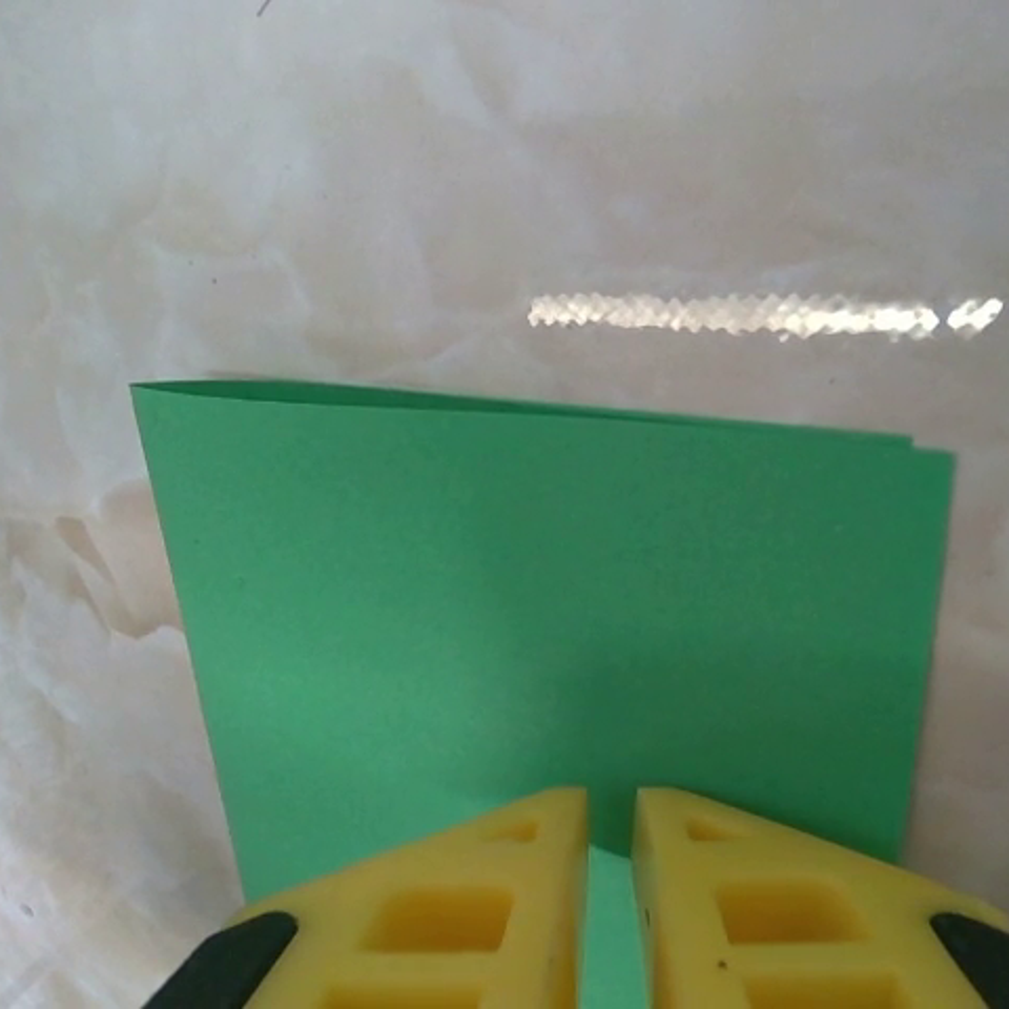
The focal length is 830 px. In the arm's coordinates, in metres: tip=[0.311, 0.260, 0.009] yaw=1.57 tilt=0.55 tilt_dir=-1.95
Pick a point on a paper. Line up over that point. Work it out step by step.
Paper: pixel (551, 591)
Spot straight below the gripper: (618, 825)
Offset right in the image ~ -0.006 m
Offset up in the image ~ 0.028 m
Image right, in the arm's axes = (cos(yaw), sin(yaw)) = (cos(1.57), sin(1.57)) = (0.001, 1.000)
Image up, in the arm's axes = (-sin(yaw), cos(yaw)) = (-1.000, 0.001)
Move = offset right * image right + offset up * image up = -0.006 * (0.001, 1.000) + 0.028 * (-1.000, 0.001) = (-0.028, -0.006) m
Goal = tip + move = (0.311, 0.260) + (-0.028, -0.006) = (0.283, 0.254) m
Length of the move = sqrt((-0.028)**2 + (-0.006)**2) = 0.029 m
Lined up before moving (within 0.02 m)? 0.029 >= 0.02, so no
